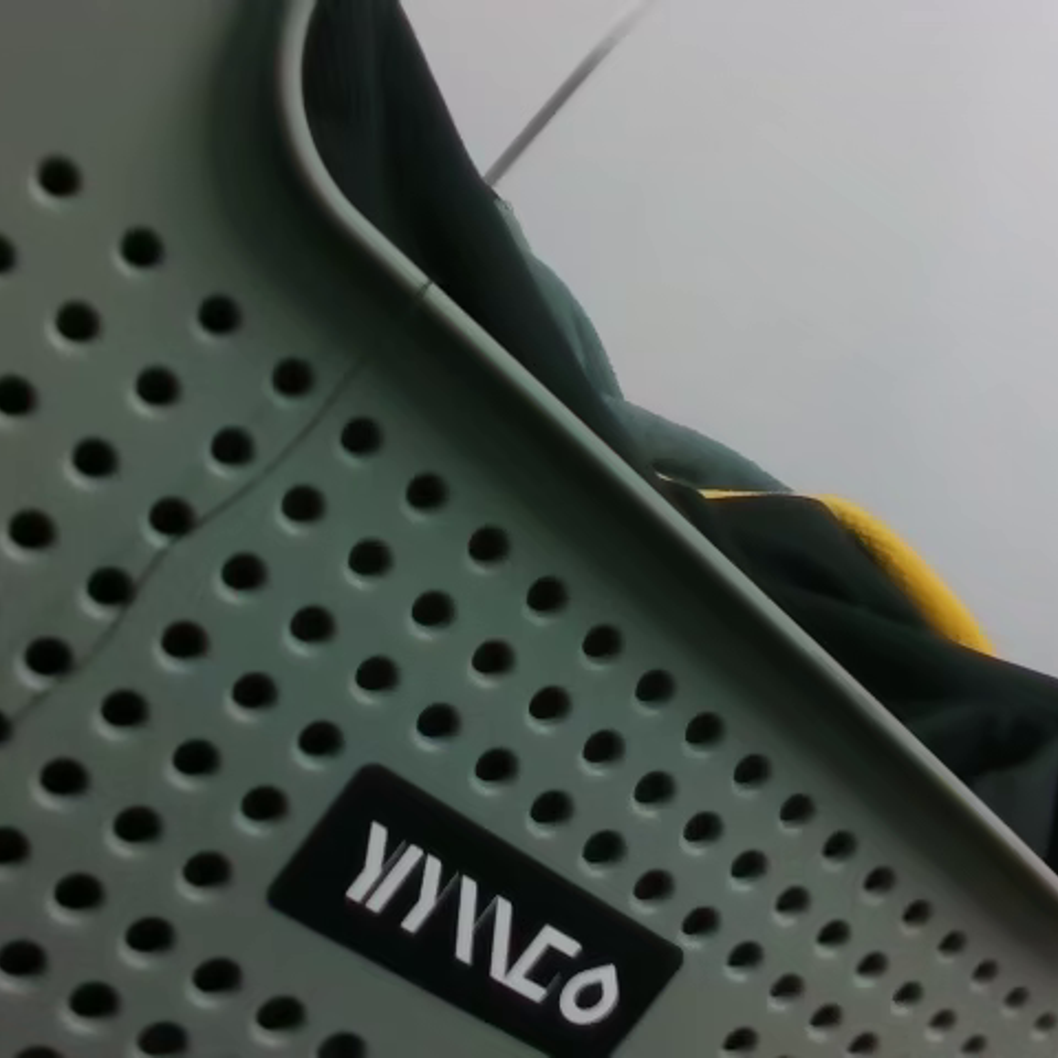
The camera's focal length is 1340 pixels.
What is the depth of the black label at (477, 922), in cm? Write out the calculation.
Physical span: about 2.0 cm
Endpoints: (435, 993), (519, 853)
Span in pixels = sqrt((519 - 435)^2 + (993 - 853)^2) = 163 px
Depth = focal length * physical span / span in pixels = 1340 * 2.0 / 163 = 16.4 cm
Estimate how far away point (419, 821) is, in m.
0.16
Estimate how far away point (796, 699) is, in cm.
17.1
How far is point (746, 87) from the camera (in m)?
0.42
